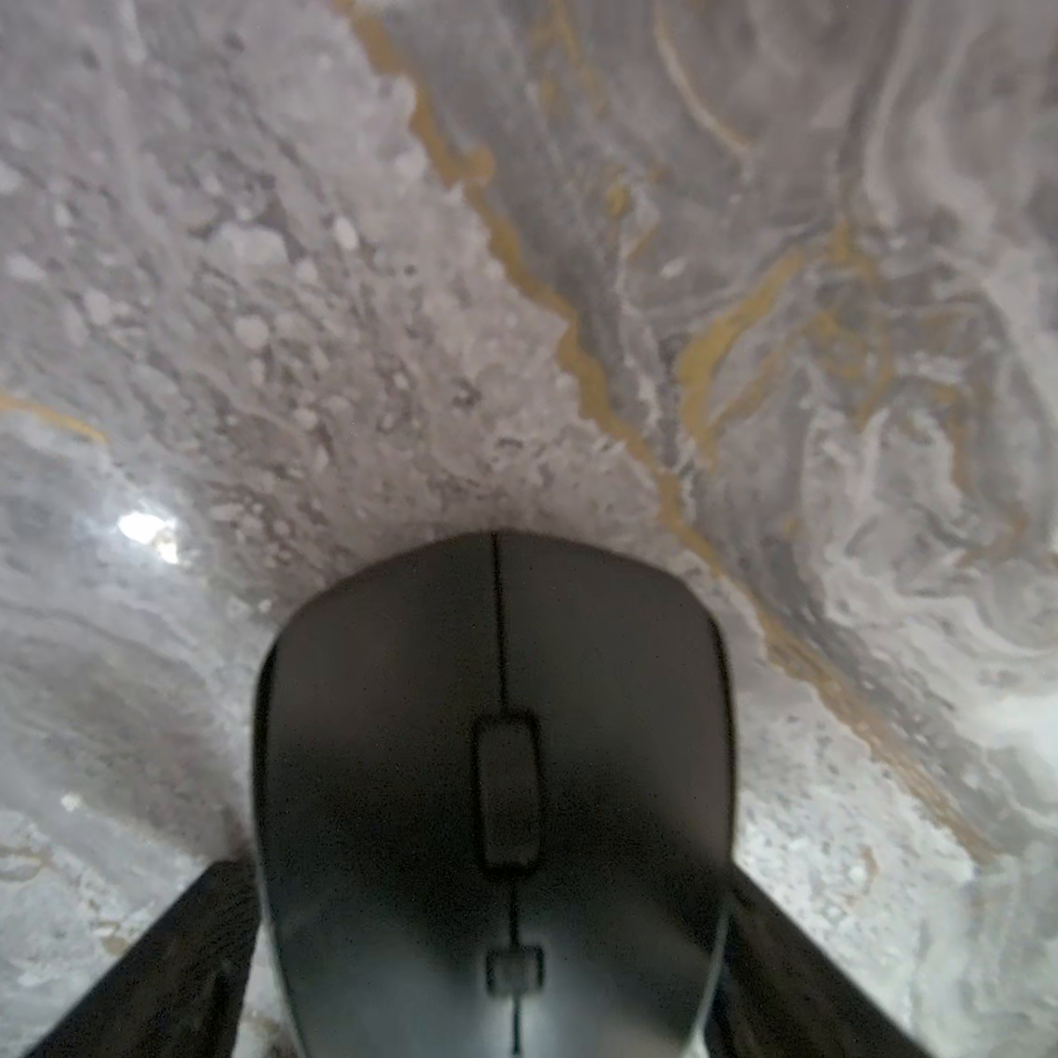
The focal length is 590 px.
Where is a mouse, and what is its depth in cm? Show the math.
Position in the image: (497, 729)
Edges: (252, 794), (733, 794)
Size in the image = 733 - 252 = 481 px
Physical size ≈ 5.4 cm
Distance from the camera = focal length · physical size / size in the image = 590 · 5.4 / 481 = 6.6 cm
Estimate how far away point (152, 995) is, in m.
0.07
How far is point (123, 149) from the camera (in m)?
0.05
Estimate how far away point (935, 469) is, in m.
0.07
